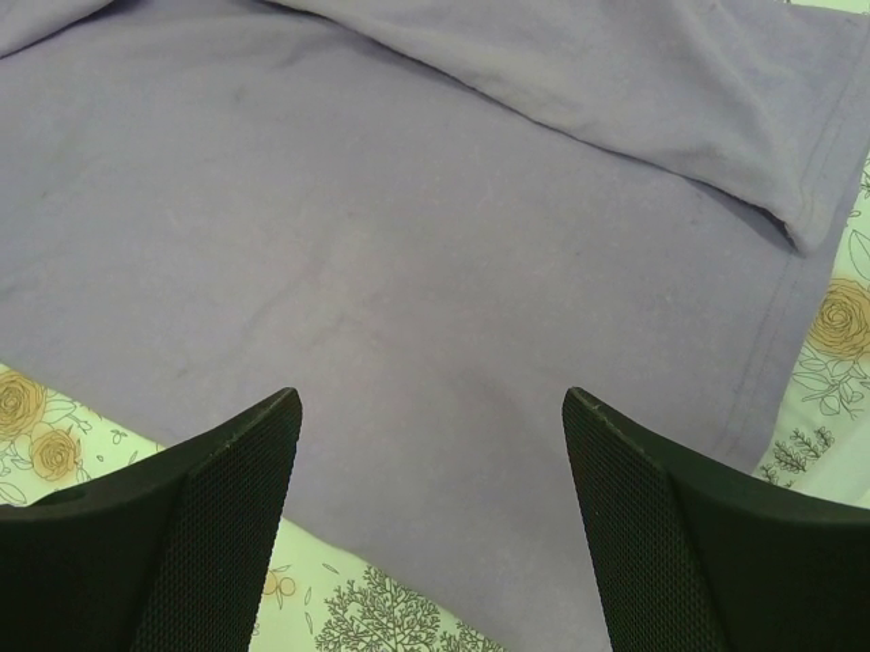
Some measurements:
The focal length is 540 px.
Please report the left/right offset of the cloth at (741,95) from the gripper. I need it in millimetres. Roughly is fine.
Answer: Right: 152 millimeters.
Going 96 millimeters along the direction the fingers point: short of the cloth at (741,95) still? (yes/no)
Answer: Yes.
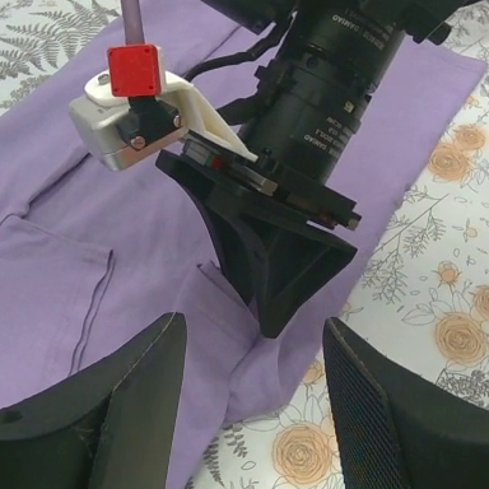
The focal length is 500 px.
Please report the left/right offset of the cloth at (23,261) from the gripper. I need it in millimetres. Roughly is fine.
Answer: Left: 178 millimeters.
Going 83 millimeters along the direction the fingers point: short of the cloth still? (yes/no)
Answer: Yes.
